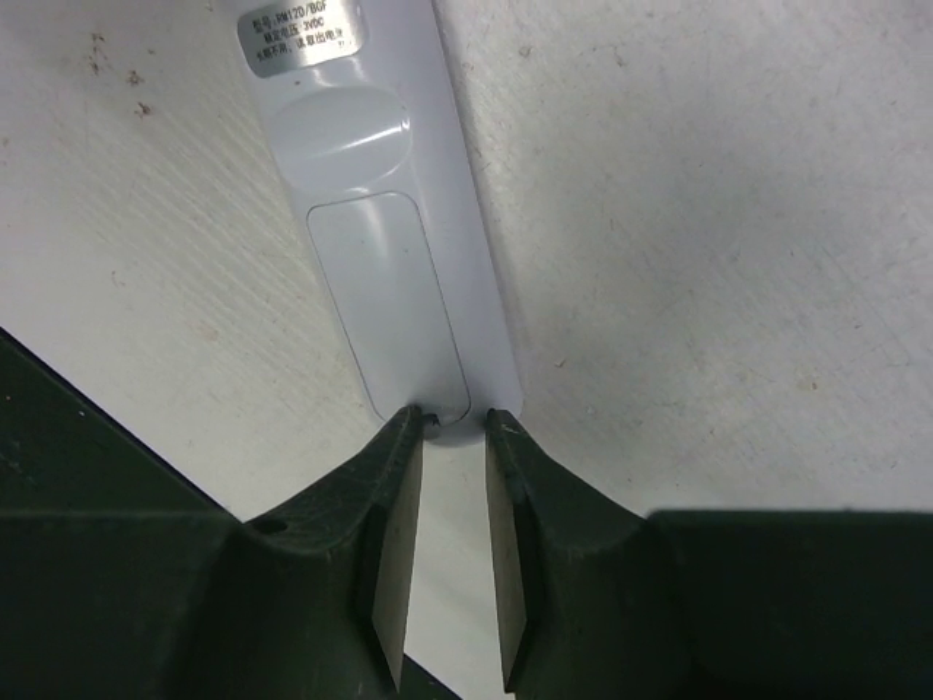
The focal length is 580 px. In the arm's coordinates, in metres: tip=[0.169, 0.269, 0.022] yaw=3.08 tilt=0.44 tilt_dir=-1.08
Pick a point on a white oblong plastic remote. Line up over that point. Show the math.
White oblong plastic remote: pixel (347, 79)
Going straight down, the gripper lands at: (452, 420)
Offset right in the picture ≈ -0.021 m
Offset up in the picture ≈ 0.081 m
Picture right, in the arm's axes = (cos(yaw), sin(yaw)) = (cos(3.08), sin(3.08)) = (-0.998, 0.062)
Picture up, in the arm's axes = (-sin(yaw), cos(yaw)) = (-0.062, -0.998)
Move = offset right × picture right + offset up × picture up = -0.021 × (-0.998, 0.062) + 0.081 × (-0.062, -0.998) = (0.016, -0.082) m
Target = tip + move = (0.169, 0.269) + (0.016, -0.082) = (0.185, 0.187) m
Distance to move = √(0.016² + (-0.082)²) = 0.084 m
Lined up before the move (within 0.02 m)? 0.084 ≥ 0.02, so no
